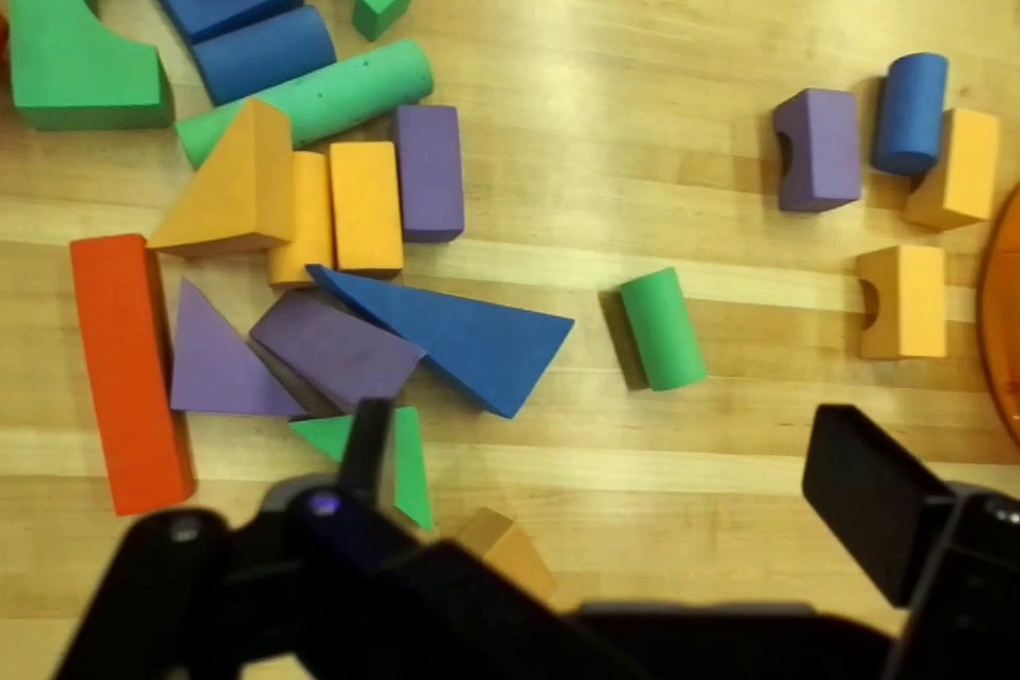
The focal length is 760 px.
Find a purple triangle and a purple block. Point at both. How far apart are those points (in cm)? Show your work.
Purple triangle: at (223, 362), depth ≈ 41.8 cm
Purple block: at (337, 347), depth ≈ 37.6 cm
Difference in the image plane ≈ 7.1 cm
Depth difference = 41.8 − 37.6 = 4.2 cm
Straight-line distance = √(difference in the image plane² + depth difference²) = √(7.1² + 4.2²) = 8.2 cm
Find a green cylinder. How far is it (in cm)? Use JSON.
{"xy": [663, 330], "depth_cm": 48.1}
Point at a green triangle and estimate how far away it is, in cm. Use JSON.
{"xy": [415, 471], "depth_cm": 43.6}
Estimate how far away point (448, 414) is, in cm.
48.2
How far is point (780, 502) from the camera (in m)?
0.530
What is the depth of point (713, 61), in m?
0.541
